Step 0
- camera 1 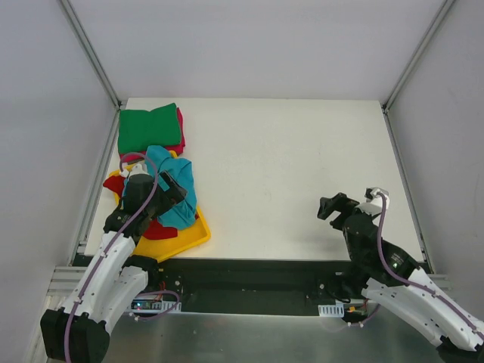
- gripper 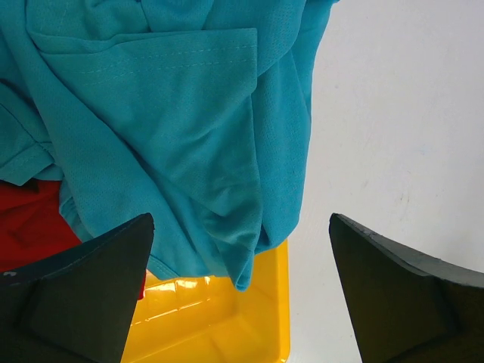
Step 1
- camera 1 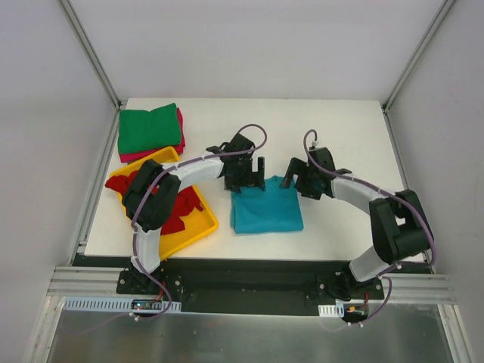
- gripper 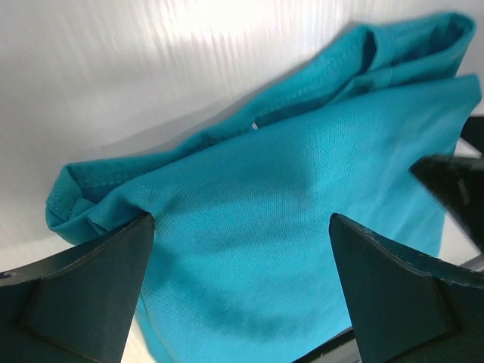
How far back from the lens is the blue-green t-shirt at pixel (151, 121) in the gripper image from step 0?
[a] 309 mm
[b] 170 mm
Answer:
b
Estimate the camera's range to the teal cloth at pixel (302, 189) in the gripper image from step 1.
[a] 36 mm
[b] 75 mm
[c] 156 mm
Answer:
c
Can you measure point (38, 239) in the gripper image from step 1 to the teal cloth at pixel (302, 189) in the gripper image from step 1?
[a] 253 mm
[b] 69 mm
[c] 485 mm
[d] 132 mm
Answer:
d
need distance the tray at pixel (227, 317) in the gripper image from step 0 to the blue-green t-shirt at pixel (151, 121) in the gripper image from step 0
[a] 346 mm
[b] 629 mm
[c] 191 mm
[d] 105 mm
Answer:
c
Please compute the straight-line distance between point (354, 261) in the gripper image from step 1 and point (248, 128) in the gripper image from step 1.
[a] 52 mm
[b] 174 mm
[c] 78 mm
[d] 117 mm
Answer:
c
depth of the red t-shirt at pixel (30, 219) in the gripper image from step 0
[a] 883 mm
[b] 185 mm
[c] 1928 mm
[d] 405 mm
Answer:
b
